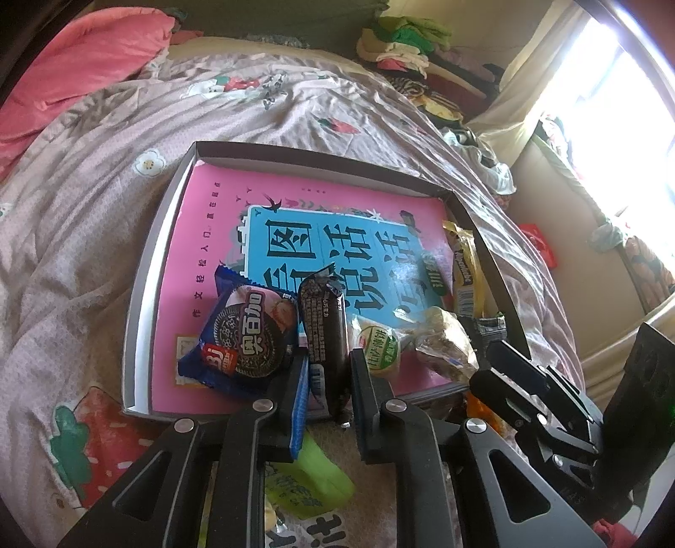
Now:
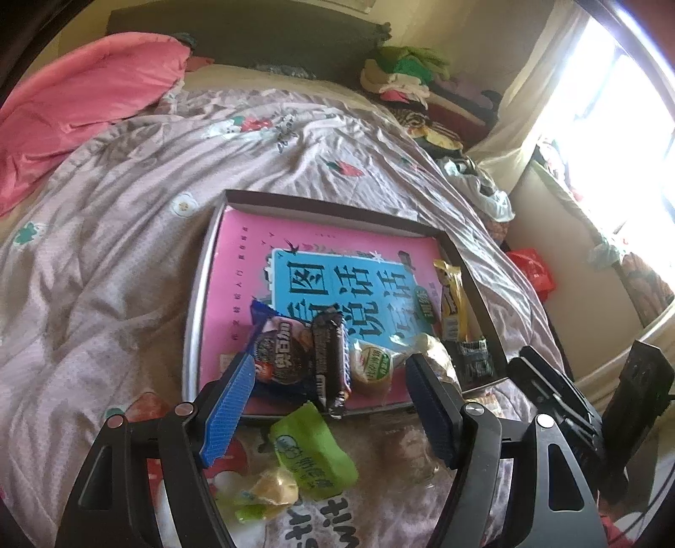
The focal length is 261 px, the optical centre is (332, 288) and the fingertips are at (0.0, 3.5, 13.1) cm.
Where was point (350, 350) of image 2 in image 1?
[348, 329]
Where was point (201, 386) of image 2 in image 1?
[153, 379]
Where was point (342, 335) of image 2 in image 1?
[343, 307]
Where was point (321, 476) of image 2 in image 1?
[306, 494]
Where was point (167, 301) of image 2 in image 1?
[118, 272]
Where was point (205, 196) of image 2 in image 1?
[174, 152]
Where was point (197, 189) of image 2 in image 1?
[166, 145]
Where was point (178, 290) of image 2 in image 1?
[131, 258]
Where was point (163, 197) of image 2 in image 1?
[127, 157]
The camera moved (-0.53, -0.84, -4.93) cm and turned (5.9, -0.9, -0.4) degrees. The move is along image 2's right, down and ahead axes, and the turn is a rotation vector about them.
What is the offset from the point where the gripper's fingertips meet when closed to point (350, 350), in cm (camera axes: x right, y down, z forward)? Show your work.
Same point in image 1: (348, 329)
Lens distortion: small
With the camera's turn undone = (348, 329) rotated by (-5.9, 0.9, 0.4) degrees = (352, 357)
Parallax in y = 357 − 350 = 7 px, too small to triangulate
Estimated depth ≈ 19.5 cm
Right of the camera = (x − centre x) × depth / focal length = (350 − 332) × 19.5 / 261 = 1.3 cm
Down from the camera = (y − centre y) × depth / focal length = (350 − 288) × 19.5 / 261 = 4.6 cm
From the fingertips = (right, down, depth) − fingertips = (1.3, 4.6, 19.5) − (0.0, 3.5, 13.1) = (1.3, 1.1, 6.4) cm
If I closed now, would that point be between the fingertips? no
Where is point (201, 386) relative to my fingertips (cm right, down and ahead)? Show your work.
Same point in image 1: (153, 379)
Lens distortion: too large to triangulate
Estimated depth ≈ 16.1 cm
Right of the camera ≈ -9.4 cm
Down from the camera ≈ 7.1 cm
From the fingertips = (right, down, depth) − fingertips = (-9.4, 7.1, 16.1) − (0.0, 3.5, 13.1) = (-9.4, 3.6, 3.0) cm
If I closed now, would that point be between the fingertips? no
